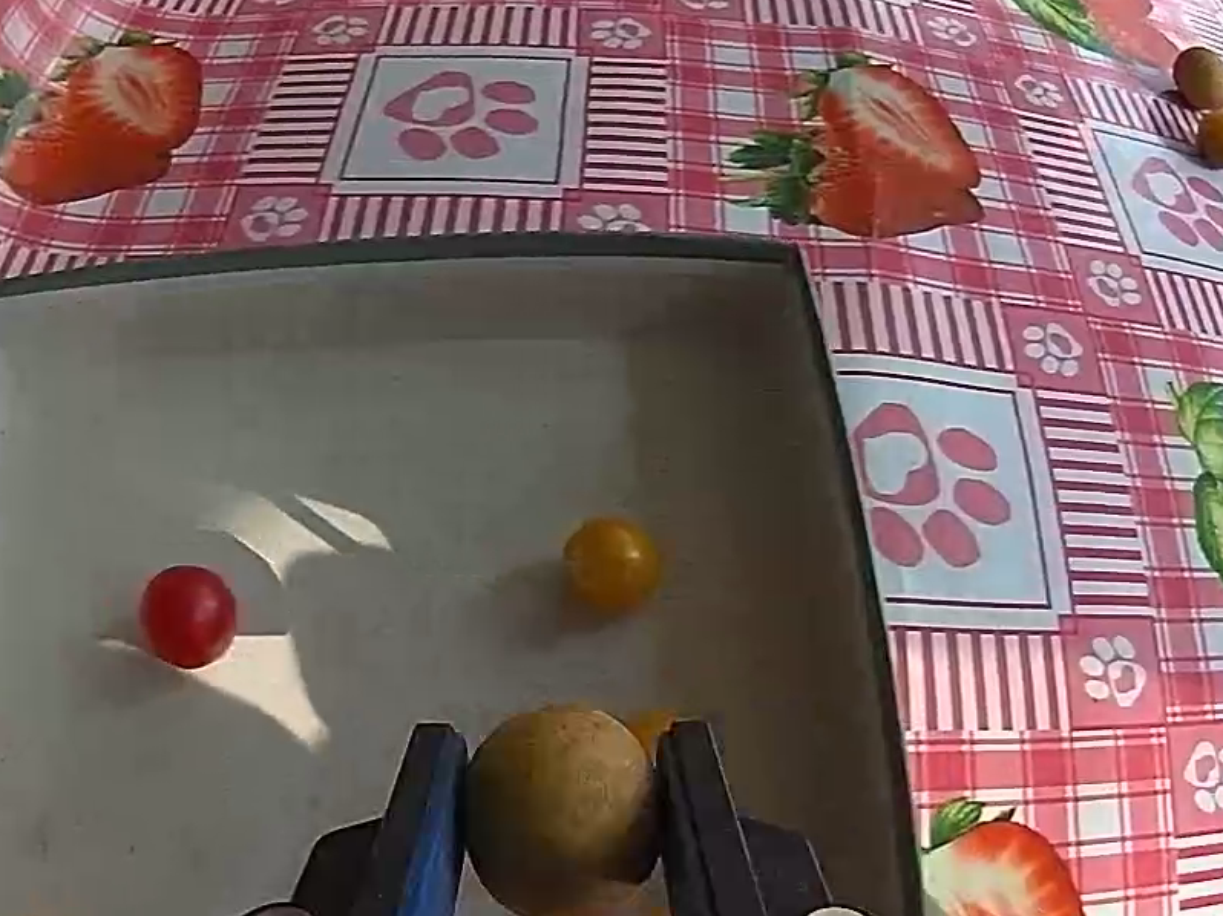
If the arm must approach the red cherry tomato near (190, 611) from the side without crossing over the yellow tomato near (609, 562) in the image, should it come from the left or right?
left
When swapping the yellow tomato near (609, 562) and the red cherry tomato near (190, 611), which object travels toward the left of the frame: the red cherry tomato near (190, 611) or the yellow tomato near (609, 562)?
the yellow tomato
